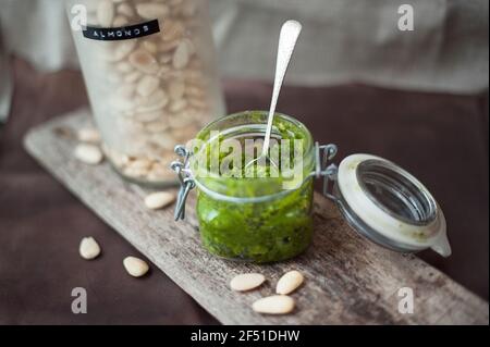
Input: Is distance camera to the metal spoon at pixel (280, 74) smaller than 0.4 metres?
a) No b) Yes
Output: a
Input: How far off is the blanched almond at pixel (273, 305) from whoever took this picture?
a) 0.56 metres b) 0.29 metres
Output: a
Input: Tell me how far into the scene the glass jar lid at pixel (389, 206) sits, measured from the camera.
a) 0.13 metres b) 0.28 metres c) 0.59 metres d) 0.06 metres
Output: c
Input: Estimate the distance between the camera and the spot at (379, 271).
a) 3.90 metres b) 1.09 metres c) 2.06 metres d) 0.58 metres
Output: d
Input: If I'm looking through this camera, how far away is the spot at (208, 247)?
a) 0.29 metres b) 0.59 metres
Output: b
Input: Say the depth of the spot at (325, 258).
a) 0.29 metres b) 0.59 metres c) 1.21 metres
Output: b
